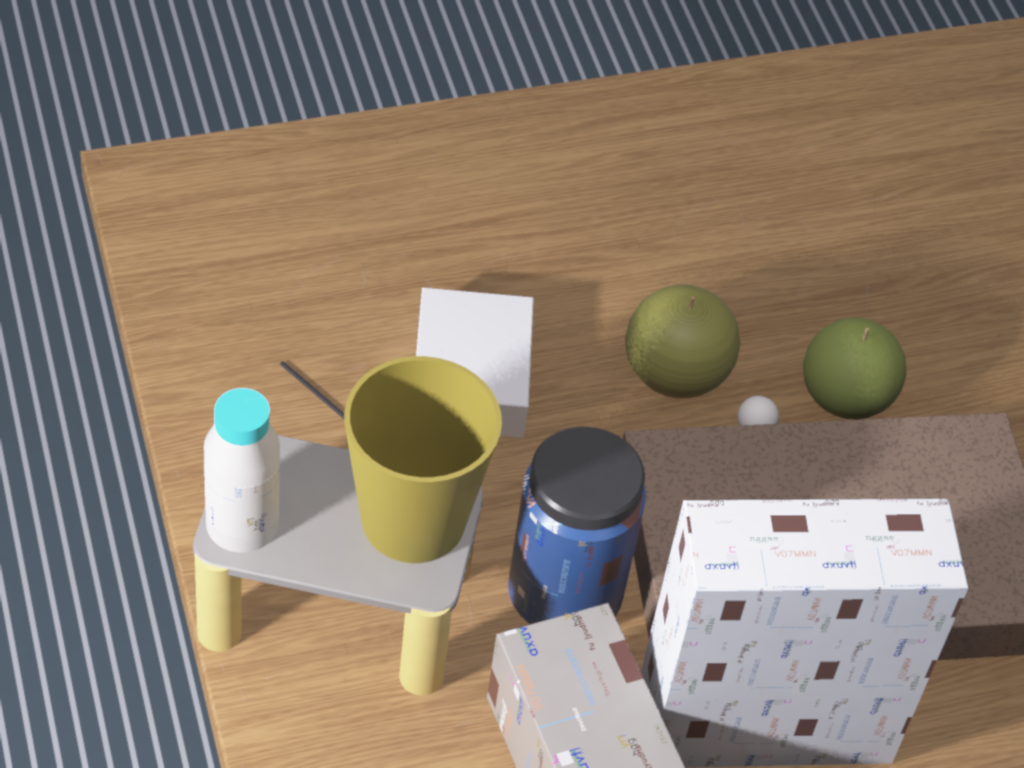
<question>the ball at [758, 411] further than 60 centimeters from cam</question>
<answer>Yep.</answer>
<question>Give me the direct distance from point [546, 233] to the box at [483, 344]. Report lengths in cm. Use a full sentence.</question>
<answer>Between point [546, 233] and the box at [483, 344], the distance is 14 centimeters.</answer>
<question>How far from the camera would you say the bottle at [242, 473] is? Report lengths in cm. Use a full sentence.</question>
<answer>The estimated depth of the bottle at [242, 473] from the camera is 132 centimeters.</answer>
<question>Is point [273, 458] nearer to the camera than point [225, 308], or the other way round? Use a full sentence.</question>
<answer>Comparing how far point [225, 308] and point [273, 458] are from the camera, the nearer is point [273, 458].</answer>
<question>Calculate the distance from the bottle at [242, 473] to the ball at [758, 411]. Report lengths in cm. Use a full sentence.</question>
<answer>In the real scene, the bottle at [242, 473] and the ball at [758, 411] are separated by 39 centimeters, point to point.</answer>
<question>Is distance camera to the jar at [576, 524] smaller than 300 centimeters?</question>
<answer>Yep.</answer>
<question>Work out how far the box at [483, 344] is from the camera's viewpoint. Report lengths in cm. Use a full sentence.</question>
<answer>The estimated depth of the box at [483, 344] from the camera is 156 centimeters.</answer>
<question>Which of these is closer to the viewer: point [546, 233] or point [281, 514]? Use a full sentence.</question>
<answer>Looking at point [546, 233] and point [281, 514], what sits nearer the lens is point [281, 514].</answer>
